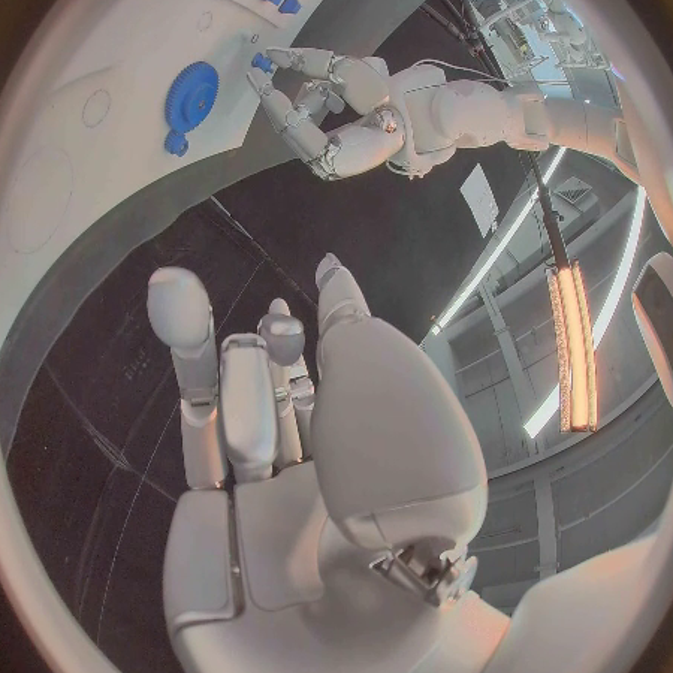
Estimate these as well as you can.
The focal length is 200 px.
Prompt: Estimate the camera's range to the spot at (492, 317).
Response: 212.4 centimeters

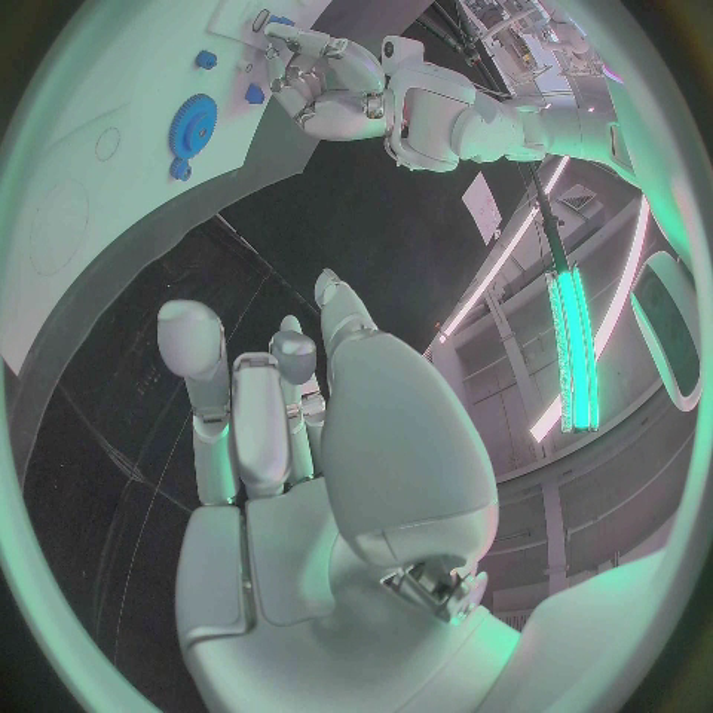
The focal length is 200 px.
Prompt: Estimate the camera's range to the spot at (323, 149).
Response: 68.5 centimeters

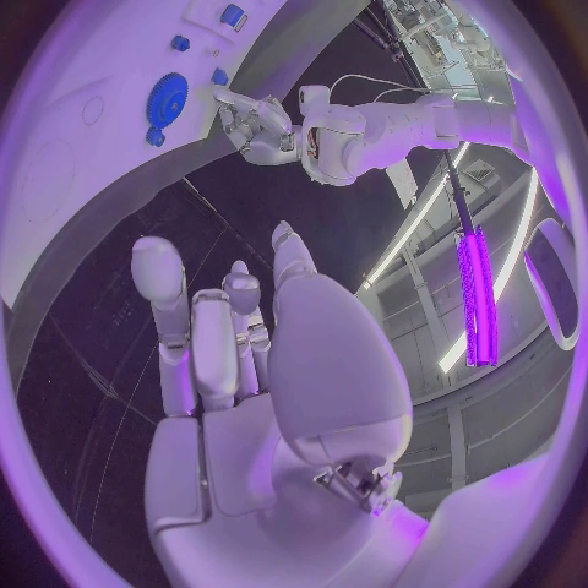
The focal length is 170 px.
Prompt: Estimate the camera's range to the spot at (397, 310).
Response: 252.5 centimeters

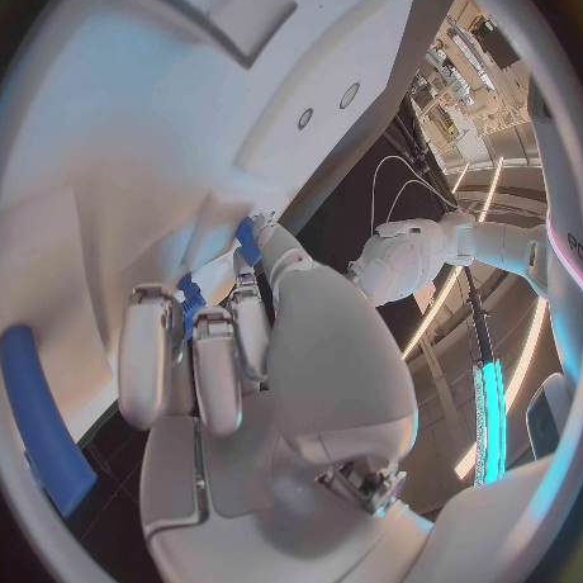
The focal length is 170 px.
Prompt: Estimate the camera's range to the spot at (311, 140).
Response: 11.2 centimeters

